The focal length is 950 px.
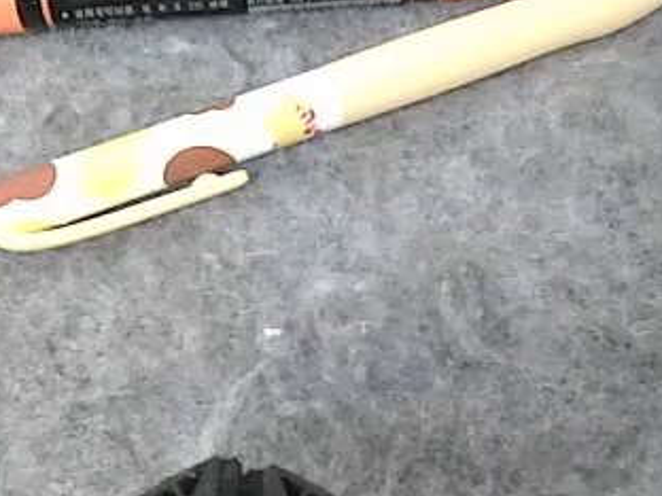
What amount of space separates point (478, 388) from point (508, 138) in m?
0.049

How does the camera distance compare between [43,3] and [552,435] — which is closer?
[552,435]

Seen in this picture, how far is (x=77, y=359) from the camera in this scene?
167 millimetres

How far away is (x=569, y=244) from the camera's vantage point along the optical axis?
0.173 metres

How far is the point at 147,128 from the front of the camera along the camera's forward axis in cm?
18.5

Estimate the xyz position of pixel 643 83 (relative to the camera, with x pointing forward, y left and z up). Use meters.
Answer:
(0.186, -0.059, 0.031)

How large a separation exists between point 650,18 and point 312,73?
67mm

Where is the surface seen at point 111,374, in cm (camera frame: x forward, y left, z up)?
(16.5, 3.8, -2.2)

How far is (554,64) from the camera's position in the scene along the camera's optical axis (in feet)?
0.619

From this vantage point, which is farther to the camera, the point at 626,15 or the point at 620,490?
the point at 626,15

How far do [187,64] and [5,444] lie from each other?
80 millimetres

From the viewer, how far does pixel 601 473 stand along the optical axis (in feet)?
0.512

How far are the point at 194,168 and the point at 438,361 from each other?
5.6cm

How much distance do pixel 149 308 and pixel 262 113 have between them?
41mm

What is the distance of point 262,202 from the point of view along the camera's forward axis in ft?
0.585

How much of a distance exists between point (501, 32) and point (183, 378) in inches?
3.42

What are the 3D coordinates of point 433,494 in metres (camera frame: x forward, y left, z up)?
(0.155, -0.017, -0.041)

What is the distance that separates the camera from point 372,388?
0.163 metres

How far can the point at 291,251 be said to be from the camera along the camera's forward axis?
17.4 centimetres

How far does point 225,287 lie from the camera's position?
0.562ft

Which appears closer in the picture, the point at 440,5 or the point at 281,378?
the point at 281,378
